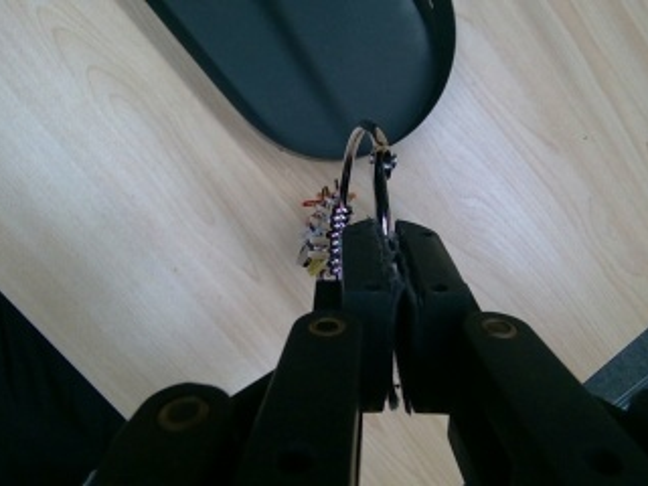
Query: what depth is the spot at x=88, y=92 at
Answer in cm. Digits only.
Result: 28.9
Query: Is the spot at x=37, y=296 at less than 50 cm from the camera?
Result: Yes.
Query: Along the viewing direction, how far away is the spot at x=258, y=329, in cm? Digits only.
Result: 31.3
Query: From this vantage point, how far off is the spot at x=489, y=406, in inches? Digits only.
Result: 2.4
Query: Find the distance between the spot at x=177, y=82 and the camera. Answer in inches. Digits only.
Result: 11.5
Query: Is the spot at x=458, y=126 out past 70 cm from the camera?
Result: No.
